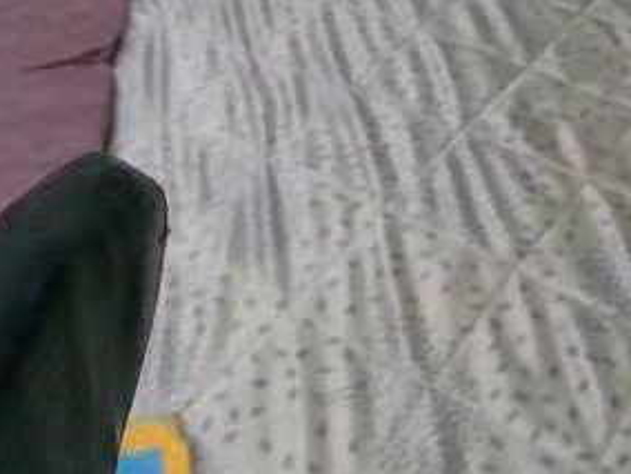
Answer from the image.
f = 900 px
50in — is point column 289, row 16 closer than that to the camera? Yes.
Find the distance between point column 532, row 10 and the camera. 28.0in.
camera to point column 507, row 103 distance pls 24.8in.
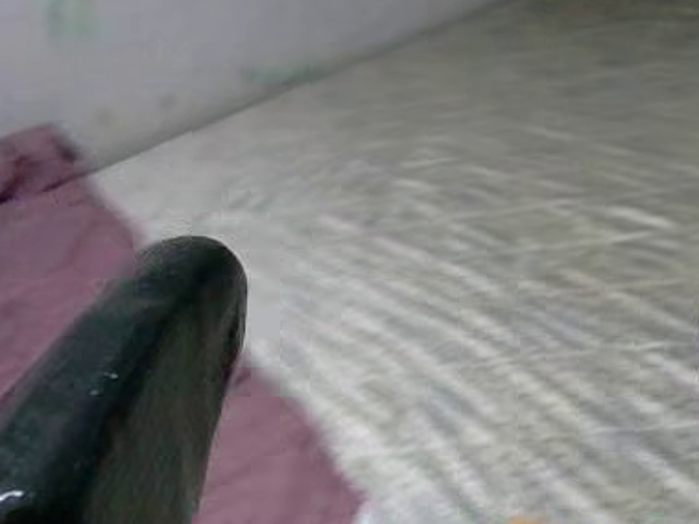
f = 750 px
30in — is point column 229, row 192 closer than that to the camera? No.
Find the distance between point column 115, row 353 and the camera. 2.8in.
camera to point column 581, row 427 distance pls 22.9in.
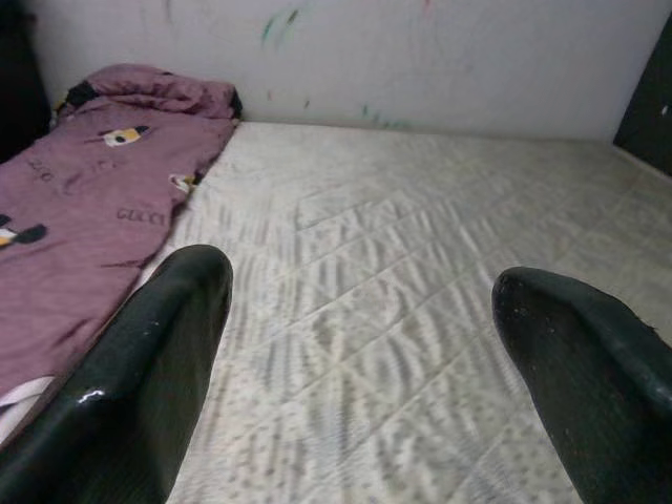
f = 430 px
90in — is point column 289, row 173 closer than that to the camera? Yes.
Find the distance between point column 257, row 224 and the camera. 31.6in.
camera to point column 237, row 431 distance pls 17.8in.
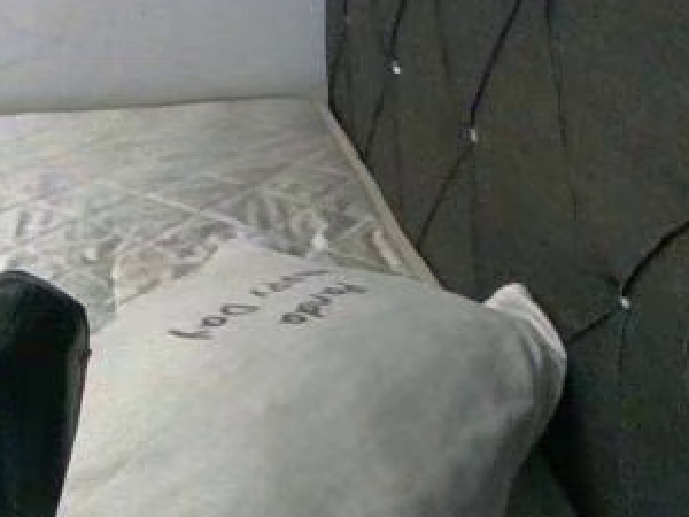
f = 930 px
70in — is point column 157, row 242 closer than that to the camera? Yes.
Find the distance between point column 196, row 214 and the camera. 41.9in.
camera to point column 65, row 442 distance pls 3.7in.
